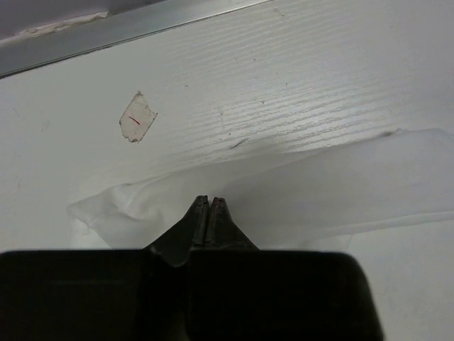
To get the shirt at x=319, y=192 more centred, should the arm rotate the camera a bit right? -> yes
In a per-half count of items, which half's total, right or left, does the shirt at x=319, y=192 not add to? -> left
